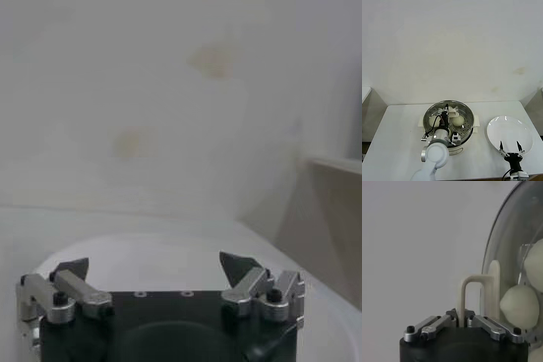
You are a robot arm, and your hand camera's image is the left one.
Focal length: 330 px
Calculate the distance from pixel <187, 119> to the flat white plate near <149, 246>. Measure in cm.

30.4 centimeters

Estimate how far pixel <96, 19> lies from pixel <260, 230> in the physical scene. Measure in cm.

55.7 centimeters

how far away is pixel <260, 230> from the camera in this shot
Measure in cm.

75.7 centimeters

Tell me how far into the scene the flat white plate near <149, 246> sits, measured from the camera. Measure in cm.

46.6 centimeters

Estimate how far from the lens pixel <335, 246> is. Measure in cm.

82.1 centimeters

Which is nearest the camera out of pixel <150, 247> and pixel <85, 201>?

pixel <150, 247>

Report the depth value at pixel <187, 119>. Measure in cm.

66.9 centimeters

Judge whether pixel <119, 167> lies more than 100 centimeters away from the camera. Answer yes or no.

no

